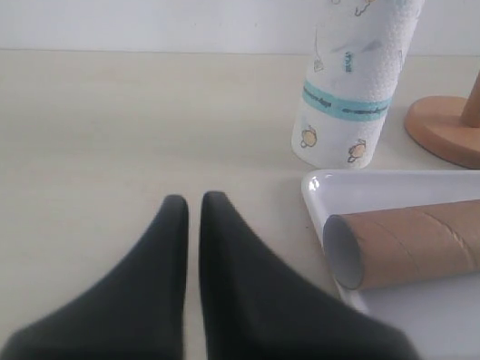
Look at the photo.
What side-to-side motion aligns the claw with the paper towel roll near [360, 47] in cm? Round it.
=> Right by 14 centimetres
Looking down the gripper's axis, how far ahead of the tips is the paper towel roll near [360, 47] in cm? Round it.
=> 27 centimetres
